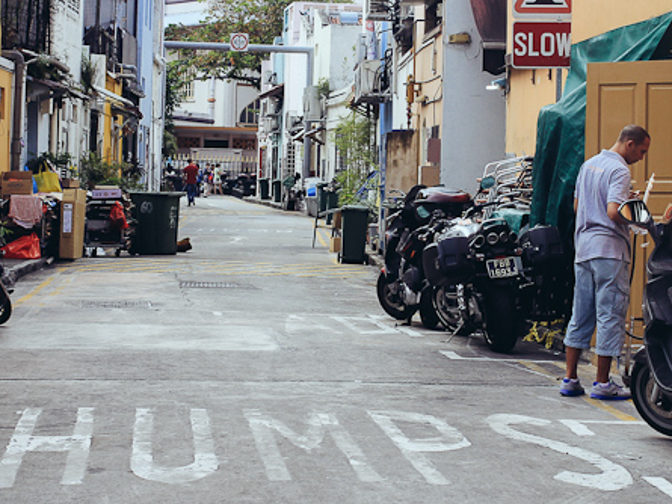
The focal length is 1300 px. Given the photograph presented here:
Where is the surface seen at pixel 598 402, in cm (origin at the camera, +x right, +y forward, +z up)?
(185, 913, -106)

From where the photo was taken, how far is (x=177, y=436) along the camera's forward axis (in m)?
7.46

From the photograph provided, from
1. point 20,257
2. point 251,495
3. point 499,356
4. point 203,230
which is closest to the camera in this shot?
point 251,495

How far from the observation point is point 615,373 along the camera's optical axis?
10404mm

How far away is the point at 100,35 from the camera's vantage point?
45.3m

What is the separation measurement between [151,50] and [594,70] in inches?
1810

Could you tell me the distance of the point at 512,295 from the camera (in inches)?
462

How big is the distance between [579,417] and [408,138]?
17.9 metres

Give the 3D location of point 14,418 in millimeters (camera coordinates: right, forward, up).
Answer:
(-1968, 8035, -1020)

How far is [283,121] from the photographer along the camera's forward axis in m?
74.7

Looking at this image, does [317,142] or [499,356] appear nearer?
[499,356]

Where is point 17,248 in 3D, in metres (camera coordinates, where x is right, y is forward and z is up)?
(-5.10, 20.92, 0.06)

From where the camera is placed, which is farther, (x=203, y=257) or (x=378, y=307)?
(x=203, y=257)

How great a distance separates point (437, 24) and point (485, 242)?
1602 cm

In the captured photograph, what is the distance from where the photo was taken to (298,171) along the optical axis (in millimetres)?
67861

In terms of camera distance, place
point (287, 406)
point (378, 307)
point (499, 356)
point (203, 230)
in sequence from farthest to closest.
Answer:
1. point (203, 230)
2. point (378, 307)
3. point (499, 356)
4. point (287, 406)

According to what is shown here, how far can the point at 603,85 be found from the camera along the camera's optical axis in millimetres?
11898

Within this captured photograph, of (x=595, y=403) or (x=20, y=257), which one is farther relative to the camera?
(x=20, y=257)

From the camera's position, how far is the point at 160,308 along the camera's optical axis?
14.7 m

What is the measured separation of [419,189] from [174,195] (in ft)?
31.6

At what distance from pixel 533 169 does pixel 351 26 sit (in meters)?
45.0

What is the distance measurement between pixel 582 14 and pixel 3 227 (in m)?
10.1

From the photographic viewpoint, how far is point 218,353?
11.0 metres
